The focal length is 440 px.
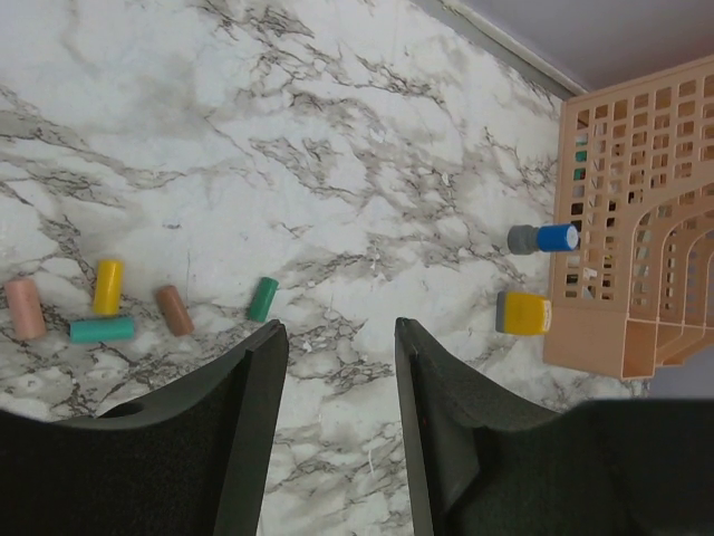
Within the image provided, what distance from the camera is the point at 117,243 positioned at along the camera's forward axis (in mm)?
252

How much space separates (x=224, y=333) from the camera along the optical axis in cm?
29.1

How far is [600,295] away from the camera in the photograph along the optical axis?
0.469 meters

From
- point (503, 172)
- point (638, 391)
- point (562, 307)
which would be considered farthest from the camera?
point (638, 391)

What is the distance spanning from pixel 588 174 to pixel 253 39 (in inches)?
15.38

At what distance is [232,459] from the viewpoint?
83 millimetres

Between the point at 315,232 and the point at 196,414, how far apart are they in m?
0.264

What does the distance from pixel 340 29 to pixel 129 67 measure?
163 mm

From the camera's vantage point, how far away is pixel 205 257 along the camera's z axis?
0.282m

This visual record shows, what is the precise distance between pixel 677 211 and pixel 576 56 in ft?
0.702

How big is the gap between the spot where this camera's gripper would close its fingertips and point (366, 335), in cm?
21.4

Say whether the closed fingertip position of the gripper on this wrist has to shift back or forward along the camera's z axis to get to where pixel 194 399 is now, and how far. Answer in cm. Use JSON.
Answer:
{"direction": "back", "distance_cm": 6.9}

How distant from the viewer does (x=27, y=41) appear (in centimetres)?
22.6

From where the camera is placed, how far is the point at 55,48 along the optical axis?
0.232 m

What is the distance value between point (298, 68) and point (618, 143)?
14.29 inches

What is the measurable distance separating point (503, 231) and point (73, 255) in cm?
38.6

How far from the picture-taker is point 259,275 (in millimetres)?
304

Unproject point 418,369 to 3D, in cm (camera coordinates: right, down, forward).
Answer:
(1.3, 2.1, 9.9)

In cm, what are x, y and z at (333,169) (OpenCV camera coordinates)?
(-2.2, -8.1, 33.8)

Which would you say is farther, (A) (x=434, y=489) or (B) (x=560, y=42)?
(B) (x=560, y=42)

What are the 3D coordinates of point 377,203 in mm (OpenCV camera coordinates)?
(14, -58, 364)

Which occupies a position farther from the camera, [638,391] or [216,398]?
[638,391]

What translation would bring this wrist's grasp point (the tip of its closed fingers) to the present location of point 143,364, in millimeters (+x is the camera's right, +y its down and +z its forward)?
(-124, 36, 112)

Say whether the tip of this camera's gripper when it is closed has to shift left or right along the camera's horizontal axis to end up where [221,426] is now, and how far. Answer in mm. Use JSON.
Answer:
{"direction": "left", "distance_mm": 17}

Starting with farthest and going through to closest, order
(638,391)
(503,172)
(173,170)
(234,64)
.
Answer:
(638,391), (503,172), (234,64), (173,170)

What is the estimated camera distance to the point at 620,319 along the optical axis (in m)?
0.449

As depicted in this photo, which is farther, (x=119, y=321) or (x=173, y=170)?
(x=173, y=170)
